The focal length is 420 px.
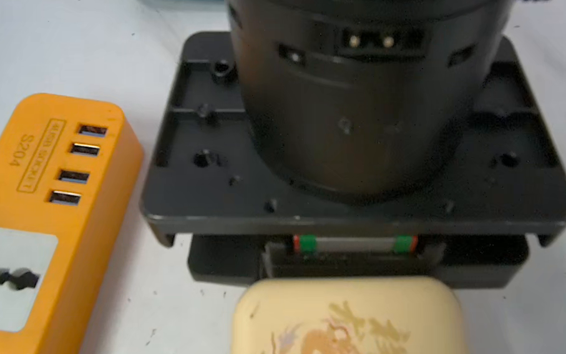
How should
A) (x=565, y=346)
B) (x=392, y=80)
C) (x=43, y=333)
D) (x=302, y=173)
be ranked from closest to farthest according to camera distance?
1. (x=392, y=80)
2. (x=302, y=173)
3. (x=43, y=333)
4. (x=565, y=346)

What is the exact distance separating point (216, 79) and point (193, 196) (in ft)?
0.116

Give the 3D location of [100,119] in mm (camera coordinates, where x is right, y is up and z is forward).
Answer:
(-79, 24, 193)

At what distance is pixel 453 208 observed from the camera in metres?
0.093

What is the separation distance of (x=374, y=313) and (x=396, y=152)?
0.109 ft

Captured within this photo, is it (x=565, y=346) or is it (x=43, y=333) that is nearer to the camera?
(x=43, y=333)

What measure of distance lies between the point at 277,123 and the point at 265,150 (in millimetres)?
12

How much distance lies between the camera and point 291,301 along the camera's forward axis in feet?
0.303

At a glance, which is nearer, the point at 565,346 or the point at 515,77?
the point at 515,77

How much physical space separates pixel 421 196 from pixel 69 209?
0.459 feet

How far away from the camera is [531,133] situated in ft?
0.340

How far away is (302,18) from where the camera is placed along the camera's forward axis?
0.067 meters

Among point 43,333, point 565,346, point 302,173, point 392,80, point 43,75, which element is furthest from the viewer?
point 43,75

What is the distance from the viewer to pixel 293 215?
9.5 cm

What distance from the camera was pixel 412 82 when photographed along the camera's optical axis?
2.83 inches

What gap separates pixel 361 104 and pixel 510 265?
61 millimetres

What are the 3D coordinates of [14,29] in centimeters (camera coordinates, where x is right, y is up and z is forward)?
(-15.5, 8.0, 25.8)

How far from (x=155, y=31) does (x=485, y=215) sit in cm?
22.6

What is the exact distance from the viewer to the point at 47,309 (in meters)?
0.157

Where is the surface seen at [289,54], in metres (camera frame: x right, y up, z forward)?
(0.001, 0.020, 0.074)

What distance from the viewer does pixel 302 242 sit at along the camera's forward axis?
0.333 ft

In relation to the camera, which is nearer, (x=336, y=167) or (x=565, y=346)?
(x=336, y=167)

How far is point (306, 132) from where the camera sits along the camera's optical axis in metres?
0.084
